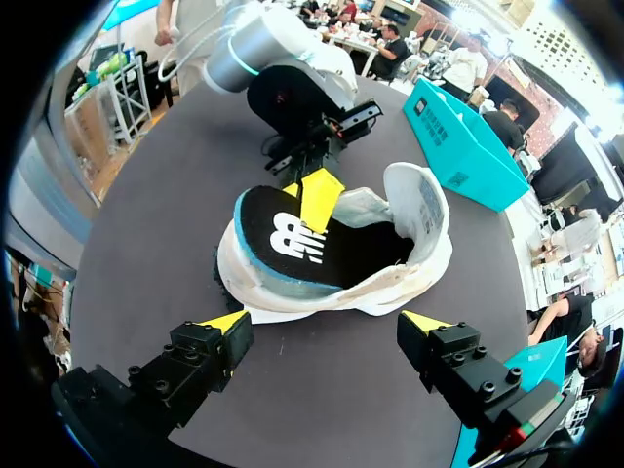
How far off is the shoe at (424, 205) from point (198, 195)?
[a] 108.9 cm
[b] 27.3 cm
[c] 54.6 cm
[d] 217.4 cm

b

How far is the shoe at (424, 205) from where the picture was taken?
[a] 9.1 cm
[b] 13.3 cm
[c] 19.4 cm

b

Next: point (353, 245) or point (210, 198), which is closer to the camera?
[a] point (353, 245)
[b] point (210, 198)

a

